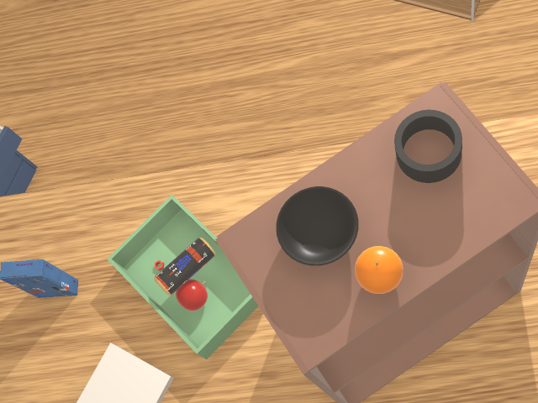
the point at <374, 147> depth from viewpoint: 1.27 m.
straight-line distance the bowl at <317, 226> to the box at <39, 278>: 0.76 m.
camera-to-bowl at <317, 226> distance: 1.25 m.
the box at <39, 278> z-depth: 1.75 m.
the point at <456, 172> camera range: 1.23 m.
